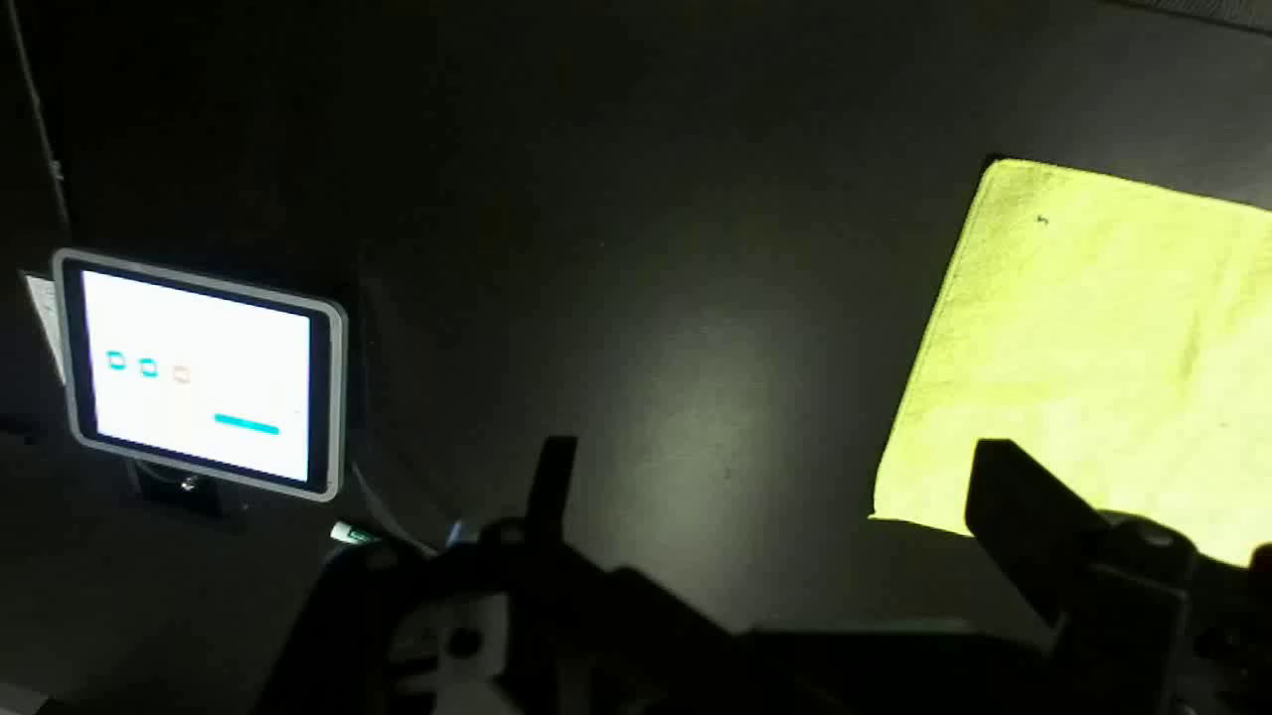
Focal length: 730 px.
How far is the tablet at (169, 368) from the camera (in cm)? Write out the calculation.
Actual size ≈ 26.7 cm
Opposite edges: (63, 347), (343, 404)
Size in the image = sqrt((343 - 63)^2 + (404 - 347)^2) = 286 px
Depth = focal length * actual size / size in the image = 730 * 26.7 / 286 = 68.2 cm
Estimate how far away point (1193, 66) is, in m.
0.425
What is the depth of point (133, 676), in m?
1.073
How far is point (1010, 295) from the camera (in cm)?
51.5
